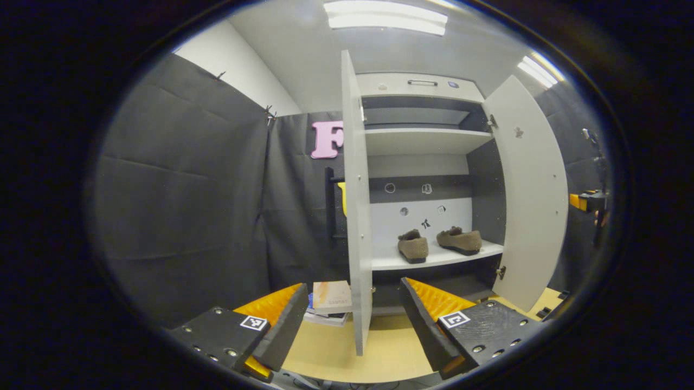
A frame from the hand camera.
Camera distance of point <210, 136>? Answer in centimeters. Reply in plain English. In this image, the depth of point <210, 136> is roughly 67.4 cm.
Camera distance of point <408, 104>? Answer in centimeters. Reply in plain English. In this image, the depth of point <408, 104> is roughly 55.8 cm.
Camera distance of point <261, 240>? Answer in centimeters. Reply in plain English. In this image, the depth of point <261, 240> is roughly 93.4 cm.
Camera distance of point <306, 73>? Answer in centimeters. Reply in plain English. In this image, the depth of point <306, 73> is roughly 186.4 cm.
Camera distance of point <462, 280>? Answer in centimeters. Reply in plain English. In this image, the depth of point <462, 280> is roughly 53.9 cm.
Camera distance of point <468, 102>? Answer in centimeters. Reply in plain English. In this image, the depth of point <468, 102> is roughly 44.7 cm.
